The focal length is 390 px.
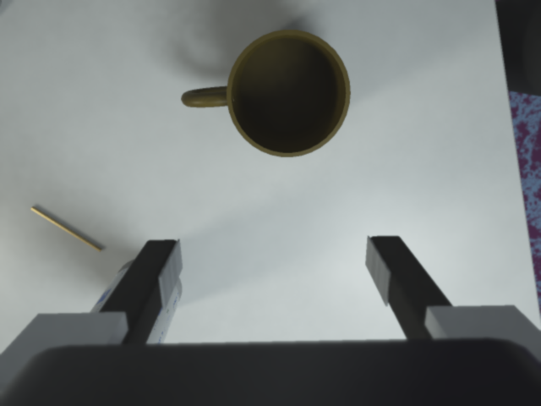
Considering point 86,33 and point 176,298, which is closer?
point 86,33

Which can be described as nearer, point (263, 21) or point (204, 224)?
point (263, 21)

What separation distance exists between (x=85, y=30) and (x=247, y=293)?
0.273 m

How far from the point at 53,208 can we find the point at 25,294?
0.107m

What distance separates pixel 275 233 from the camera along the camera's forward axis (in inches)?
14.54

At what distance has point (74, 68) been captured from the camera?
31.7 centimetres

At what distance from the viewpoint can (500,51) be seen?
30.9cm

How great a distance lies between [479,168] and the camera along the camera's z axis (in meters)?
0.344

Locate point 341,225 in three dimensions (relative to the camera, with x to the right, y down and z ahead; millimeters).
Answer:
(66, 21, 365)

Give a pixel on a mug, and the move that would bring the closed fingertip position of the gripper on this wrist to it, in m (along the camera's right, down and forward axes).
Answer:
(283, 93), offset (0.009, -0.110, 0.155)

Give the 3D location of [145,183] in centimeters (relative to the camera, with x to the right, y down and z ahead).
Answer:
(-11.3, -1.7, 35.2)

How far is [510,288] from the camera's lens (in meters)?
0.389

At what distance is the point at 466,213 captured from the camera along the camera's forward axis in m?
0.360

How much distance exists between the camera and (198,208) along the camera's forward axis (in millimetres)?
361

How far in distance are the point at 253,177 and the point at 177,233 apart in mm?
93

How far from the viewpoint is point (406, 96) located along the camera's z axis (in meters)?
0.322

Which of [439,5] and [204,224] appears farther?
[204,224]

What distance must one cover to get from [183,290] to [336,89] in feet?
0.799
